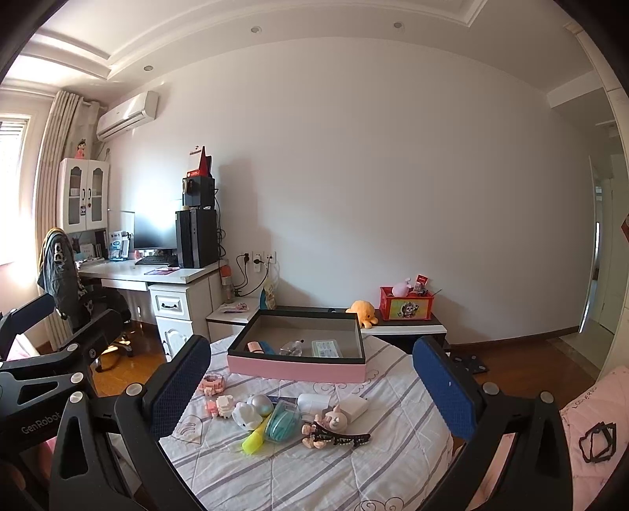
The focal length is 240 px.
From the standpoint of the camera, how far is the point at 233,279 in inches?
67.81

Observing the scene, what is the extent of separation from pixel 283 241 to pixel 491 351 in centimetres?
199.3

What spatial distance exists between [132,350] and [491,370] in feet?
9.690

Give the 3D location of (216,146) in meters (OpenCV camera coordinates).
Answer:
(-0.717, -0.946, 1.587)

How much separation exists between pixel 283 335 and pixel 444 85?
7.008 ft

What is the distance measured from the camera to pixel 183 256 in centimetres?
138.3

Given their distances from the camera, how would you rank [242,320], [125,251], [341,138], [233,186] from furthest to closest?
[125,251] → [233,186] → [341,138] → [242,320]

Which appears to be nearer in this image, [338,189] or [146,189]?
[338,189]

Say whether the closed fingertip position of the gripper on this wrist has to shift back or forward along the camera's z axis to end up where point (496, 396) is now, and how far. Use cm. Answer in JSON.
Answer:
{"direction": "back", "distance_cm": 7.4}

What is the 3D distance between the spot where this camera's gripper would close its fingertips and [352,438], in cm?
26.9

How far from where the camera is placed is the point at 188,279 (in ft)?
4.012

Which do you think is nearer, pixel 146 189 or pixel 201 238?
pixel 201 238

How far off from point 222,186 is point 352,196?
3.091 feet

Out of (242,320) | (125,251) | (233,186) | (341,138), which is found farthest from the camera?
(125,251)

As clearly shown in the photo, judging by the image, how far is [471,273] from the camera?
5.114ft

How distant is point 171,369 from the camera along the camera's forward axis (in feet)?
0.244

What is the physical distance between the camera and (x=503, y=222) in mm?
1455

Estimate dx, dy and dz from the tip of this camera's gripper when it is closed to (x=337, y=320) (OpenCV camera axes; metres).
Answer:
(0.076, 0.107, 0.538)

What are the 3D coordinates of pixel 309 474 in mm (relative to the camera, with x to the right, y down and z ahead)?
(-1, 270, 234)

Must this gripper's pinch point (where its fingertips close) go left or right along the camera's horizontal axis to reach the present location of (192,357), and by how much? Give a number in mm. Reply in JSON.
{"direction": "left", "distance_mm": 49}

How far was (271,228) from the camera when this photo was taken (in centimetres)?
165.3

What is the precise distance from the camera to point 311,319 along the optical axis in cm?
67.4

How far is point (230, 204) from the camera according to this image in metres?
1.651

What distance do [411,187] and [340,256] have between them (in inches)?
27.91

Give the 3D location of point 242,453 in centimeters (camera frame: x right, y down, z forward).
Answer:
(-9.6, 26.5, 26.4)

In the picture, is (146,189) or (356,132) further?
(146,189)

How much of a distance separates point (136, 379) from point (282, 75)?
2520 millimetres
